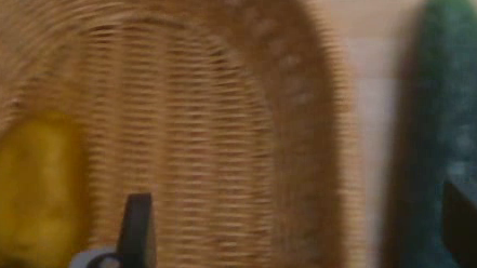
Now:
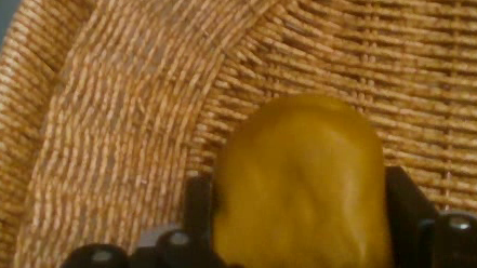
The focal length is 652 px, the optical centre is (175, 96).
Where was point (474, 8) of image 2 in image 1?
[146, 47]
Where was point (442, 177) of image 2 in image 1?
[127, 145]
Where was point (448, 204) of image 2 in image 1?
[129, 160]
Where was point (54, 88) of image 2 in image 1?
out of view
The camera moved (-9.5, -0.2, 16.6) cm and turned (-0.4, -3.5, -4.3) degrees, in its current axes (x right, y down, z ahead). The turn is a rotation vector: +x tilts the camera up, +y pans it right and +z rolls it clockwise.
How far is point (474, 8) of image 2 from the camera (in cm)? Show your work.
Match in image 1: (146, 47)
Lens distortion: small
Without the rotation = (146, 47) rotated by (0.4, 3.5, 4.3) degrees = (190, 42)
Shift in x = 190 − 474 = -284 px
Pixels from centre = 190 − 175 = 15 px
Depth = (focal length × move right − pixels from centre × move ahead) / shift = (652 × (-9.5) − 15 × 16.6) / (-284) = (-6194 − 249) / (-284) = -6443 / (-284) = 22.7 cm
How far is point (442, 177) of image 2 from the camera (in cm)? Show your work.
Match in image 1: (127, 145)
Lens distortion: small
Without the rotation = (127, 145) rotated by (0.4, 3.5, 4.3) degrees = (164, 138)
Shift in x = 164 − 442 = -278 px
Pixels from centre = 164 − 175 = -11 px
Depth = (focal length × move right − pixels from centre × move ahead) / shift = (652 × (-9.5) − (-11) × 16.6) / (-278) = (-6194 − (-182.6)) / (-278) = -6011.4 / (-278) = 21.6 cm
